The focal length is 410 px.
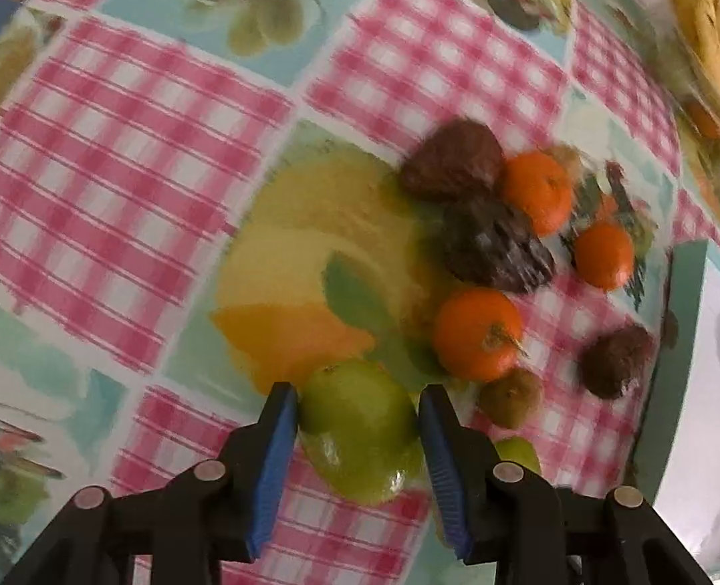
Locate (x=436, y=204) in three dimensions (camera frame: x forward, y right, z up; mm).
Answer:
(172, 33, 38)

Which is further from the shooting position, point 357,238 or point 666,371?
point 666,371

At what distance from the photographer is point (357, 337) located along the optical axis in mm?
156

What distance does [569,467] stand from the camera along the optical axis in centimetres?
18.1

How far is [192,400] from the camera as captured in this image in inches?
5.30

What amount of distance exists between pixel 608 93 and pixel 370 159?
19.4 cm

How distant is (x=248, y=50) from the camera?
155 millimetres

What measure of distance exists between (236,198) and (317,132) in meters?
0.044

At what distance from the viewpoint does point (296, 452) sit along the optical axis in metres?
0.143

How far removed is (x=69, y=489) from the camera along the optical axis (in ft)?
0.364

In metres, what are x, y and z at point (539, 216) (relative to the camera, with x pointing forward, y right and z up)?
(0.159, 0.076, 0.032)

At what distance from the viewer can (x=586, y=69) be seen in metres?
0.219

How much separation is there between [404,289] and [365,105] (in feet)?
0.271

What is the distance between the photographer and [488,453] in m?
0.093

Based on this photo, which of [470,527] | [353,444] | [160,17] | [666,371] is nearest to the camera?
[470,527]

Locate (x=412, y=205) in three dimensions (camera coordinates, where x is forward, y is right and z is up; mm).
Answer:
(169, 22, 36)

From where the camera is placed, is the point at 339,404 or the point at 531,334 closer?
the point at 339,404

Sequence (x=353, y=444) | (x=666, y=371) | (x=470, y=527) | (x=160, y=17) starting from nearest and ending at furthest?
(x=470, y=527) < (x=353, y=444) < (x=160, y=17) < (x=666, y=371)

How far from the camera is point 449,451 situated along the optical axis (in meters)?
0.096

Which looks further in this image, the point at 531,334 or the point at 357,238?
the point at 531,334

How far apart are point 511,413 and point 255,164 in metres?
0.141

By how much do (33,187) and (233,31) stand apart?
11.1cm

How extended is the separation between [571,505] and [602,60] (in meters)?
0.297
